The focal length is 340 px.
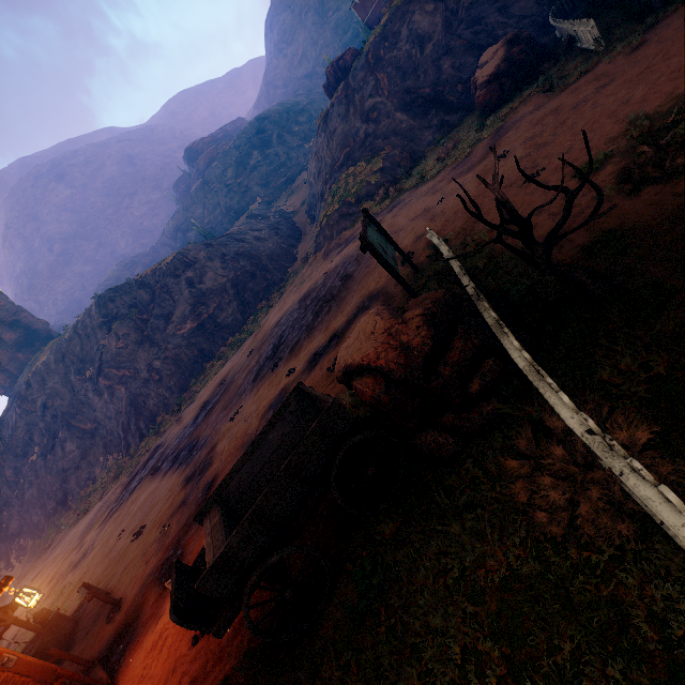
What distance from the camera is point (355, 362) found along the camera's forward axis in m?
4.65

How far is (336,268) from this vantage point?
19.4 metres

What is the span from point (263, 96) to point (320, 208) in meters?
67.9

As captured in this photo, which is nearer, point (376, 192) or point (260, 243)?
point (376, 192)

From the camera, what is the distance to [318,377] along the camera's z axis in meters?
9.89

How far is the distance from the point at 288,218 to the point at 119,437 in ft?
101

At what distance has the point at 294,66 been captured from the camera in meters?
71.0

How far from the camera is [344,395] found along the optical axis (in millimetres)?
7777

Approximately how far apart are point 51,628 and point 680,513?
1604 cm

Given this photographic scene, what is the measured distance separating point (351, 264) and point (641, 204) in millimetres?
12734

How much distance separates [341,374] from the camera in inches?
203

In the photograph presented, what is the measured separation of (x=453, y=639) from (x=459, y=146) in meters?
18.6

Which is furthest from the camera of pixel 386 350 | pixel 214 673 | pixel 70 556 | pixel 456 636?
pixel 70 556

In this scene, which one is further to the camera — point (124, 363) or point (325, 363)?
point (124, 363)

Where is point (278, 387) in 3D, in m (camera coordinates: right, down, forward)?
(-2.25, 1.61, 12.09)

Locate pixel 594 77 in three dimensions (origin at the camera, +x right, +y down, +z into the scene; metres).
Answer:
(7.44, -7.82, 10.11)

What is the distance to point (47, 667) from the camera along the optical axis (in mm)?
6594

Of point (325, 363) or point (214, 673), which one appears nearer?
point (214, 673)

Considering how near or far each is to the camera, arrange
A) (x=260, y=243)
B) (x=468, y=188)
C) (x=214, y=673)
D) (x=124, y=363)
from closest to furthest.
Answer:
(x=214, y=673), (x=468, y=188), (x=124, y=363), (x=260, y=243)

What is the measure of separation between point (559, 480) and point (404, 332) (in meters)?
2.33

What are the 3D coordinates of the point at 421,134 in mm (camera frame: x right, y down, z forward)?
(5265, -13932, 22922)

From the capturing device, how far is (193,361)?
3073cm

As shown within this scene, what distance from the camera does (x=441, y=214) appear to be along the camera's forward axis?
39.4 ft
